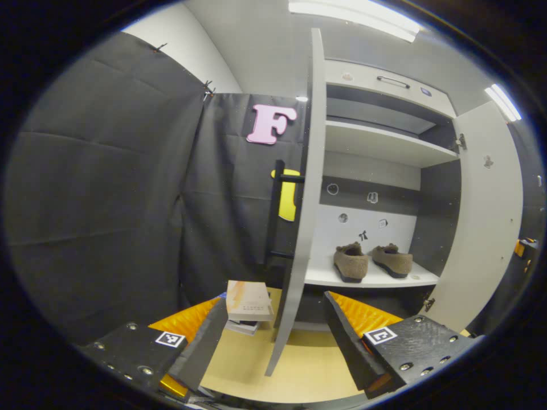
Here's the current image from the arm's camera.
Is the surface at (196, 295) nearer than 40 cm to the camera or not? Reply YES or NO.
NO
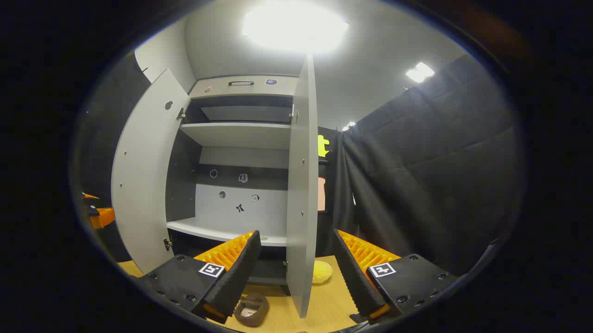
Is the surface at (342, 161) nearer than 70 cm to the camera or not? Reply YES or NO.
NO
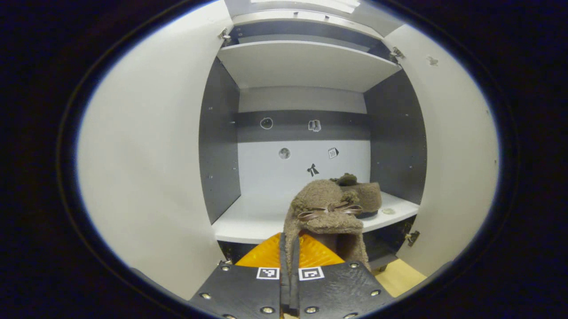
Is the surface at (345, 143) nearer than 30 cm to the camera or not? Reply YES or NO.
NO
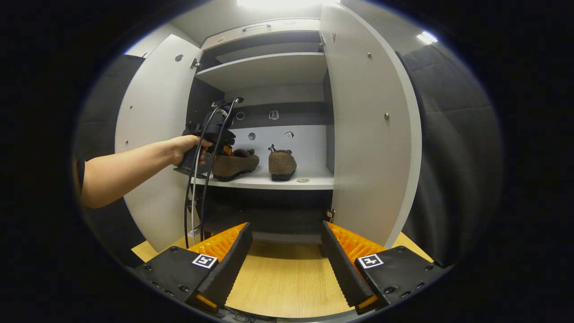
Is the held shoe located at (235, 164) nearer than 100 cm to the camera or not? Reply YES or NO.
YES
